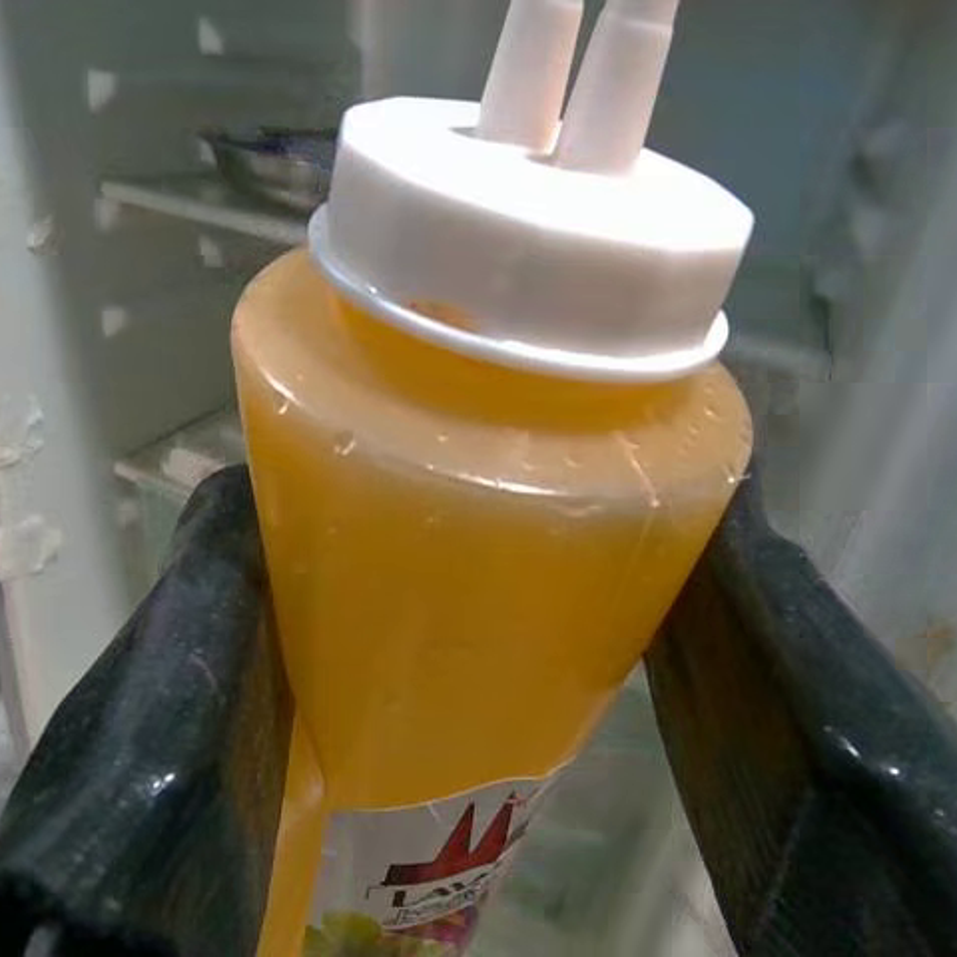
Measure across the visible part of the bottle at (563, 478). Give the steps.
Actual size ≈ 3.9 cm
Edge pixels: (254, 478), (738, 478)
Apparent size = 738 - 254 = 484 px
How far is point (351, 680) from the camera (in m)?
0.074
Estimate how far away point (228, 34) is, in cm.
48.4
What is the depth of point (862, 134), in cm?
43.8
